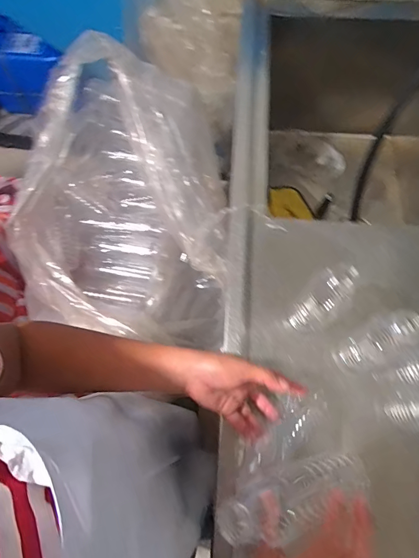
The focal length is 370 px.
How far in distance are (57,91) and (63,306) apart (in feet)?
1.310

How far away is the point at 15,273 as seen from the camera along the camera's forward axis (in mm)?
1148

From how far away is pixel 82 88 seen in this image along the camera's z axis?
0.752m

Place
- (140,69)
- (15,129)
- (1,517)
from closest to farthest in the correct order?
(1,517), (140,69), (15,129)

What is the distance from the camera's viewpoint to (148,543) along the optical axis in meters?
0.306

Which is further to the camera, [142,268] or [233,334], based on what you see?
[142,268]

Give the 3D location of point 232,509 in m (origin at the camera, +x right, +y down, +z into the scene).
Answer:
(0.019, 0.185, 0.299)

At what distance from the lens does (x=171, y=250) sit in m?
0.854

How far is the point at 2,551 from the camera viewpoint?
0.208 metres

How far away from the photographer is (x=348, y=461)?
15.02 inches

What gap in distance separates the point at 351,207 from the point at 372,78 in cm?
34.9

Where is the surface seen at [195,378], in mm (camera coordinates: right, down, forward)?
(-16, 115, 430)

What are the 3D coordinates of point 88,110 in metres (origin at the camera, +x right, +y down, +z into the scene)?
(-0.262, -0.365, 0.810)

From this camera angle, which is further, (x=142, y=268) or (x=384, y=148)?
(x=384, y=148)

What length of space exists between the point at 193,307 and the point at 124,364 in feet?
1.288

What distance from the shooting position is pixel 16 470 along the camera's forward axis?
23.3 cm

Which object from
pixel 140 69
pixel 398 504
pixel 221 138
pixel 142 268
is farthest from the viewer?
pixel 221 138

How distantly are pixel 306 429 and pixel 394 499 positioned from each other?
19.8 centimetres

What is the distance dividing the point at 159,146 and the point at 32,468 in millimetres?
631

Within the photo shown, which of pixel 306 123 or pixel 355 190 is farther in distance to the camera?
pixel 306 123

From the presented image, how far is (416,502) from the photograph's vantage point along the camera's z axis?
1.766 ft

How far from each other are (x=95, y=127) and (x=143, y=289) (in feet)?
1.241

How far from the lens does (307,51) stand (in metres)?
0.911
